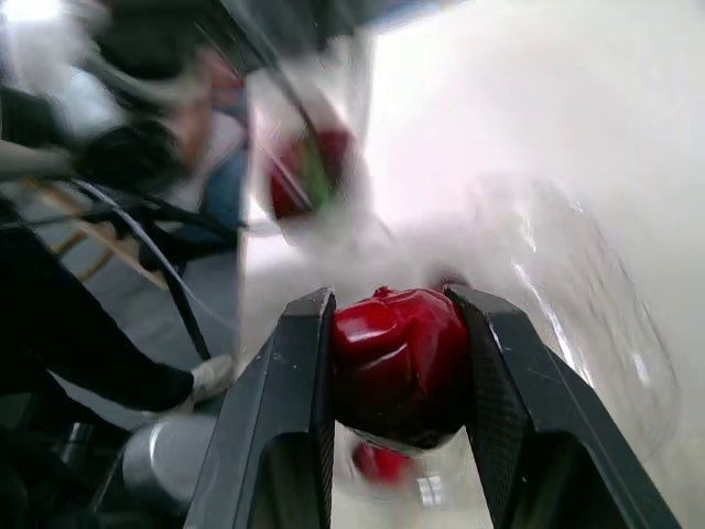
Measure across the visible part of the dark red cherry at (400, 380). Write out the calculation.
Real size ≈ 2.8 cm
Edge pixels: (400, 291), (400, 444)
Size in the image = 444 - 291 = 153 px
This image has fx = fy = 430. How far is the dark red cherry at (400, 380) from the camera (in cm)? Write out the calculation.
Depth = focal length · real size / size in the image = 430 · 2.8 / 153 = 7.9 cm
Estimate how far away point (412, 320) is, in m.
0.078
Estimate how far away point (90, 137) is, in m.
0.276
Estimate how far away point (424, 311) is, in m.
0.079
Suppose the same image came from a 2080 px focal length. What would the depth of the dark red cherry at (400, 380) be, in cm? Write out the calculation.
Depth = focal length · real size / size in the image = 2080 · 2.8 / 153 = 38.1 cm
